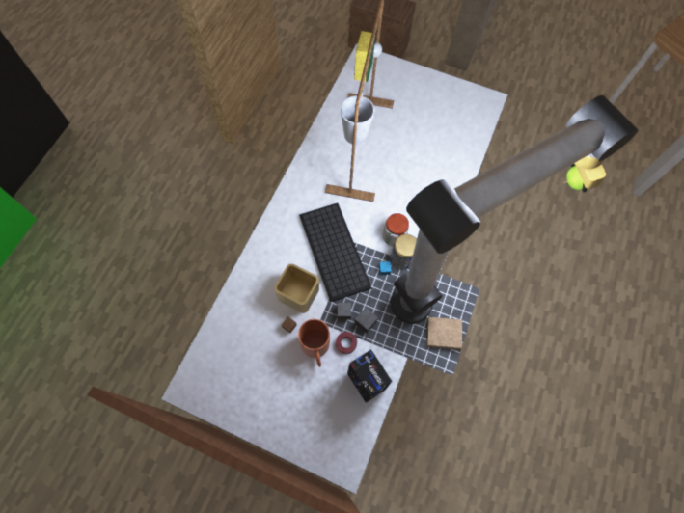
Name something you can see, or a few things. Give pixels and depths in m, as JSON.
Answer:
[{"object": "cube", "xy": [344, 310], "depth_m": 1.481}, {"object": "keyboard", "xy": [335, 253], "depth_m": 1.570}, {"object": "block", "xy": [366, 320], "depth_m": 1.465}]

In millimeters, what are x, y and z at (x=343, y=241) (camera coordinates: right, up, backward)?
(5, 46, -1585)

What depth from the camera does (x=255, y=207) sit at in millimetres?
2436

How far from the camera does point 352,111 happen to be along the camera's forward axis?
1.391 metres

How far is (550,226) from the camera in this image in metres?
2.437

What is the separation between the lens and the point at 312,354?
1.424m

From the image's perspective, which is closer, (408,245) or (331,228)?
(408,245)

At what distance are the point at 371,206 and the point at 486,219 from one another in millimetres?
981

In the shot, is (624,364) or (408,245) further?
(624,364)

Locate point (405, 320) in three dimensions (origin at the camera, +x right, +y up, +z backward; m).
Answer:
(0.181, -0.183, -1.488)

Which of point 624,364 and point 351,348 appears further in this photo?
point 624,364

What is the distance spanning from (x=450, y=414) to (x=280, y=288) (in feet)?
3.346

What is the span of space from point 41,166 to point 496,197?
7.740ft

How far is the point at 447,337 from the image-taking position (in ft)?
4.840

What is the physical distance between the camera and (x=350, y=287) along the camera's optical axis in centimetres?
153.1

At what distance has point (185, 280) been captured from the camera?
2.294 m

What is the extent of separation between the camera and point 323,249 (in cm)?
157.4

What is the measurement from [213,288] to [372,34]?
136.0 centimetres
